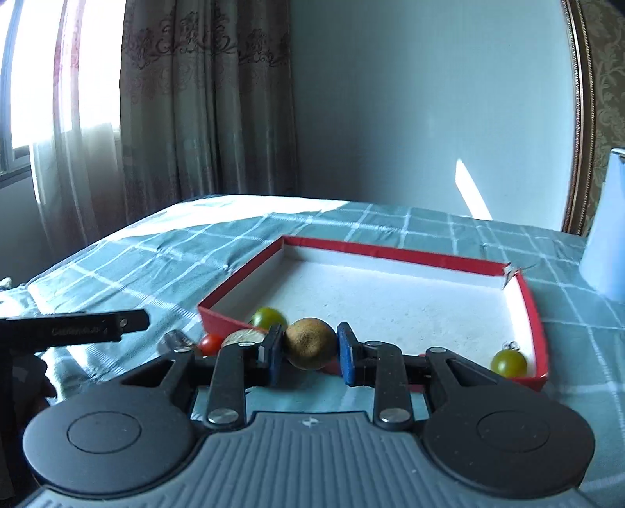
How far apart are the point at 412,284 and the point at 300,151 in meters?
1.145

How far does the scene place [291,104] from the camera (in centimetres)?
123.5

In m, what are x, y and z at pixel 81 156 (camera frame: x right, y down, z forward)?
(-0.707, -0.323, 0.657)

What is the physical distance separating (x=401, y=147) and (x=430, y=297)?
2.961 ft

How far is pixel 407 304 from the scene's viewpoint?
0.301 m

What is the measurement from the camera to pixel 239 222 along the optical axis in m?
0.555

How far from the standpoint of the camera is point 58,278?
14.50 inches

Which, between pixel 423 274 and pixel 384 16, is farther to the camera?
pixel 384 16

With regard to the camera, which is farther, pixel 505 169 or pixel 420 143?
pixel 420 143

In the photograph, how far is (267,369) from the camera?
3.66 inches

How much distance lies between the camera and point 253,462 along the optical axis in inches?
1.70

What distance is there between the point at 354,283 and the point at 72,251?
0.894 m

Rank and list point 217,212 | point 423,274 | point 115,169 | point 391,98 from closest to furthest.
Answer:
point 423,274 → point 217,212 → point 115,169 → point 391,98

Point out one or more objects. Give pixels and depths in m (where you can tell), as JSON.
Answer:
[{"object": "red box", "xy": [390, 249], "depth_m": 0.357}, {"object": "green tomato", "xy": [267, 317]}, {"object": "red cherry tomato", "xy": [211, 344], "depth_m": 0.229}, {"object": "round brown fruit", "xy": [310, 342], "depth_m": 0.120}, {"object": "pale cut fruit", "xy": [243, 336]}]

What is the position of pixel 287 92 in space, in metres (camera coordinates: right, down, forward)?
(-0.106, -0.791, 1.207)

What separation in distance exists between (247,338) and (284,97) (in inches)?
50.97

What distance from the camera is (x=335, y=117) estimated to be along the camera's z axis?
3.778ft

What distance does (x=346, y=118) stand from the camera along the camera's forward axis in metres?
1.125
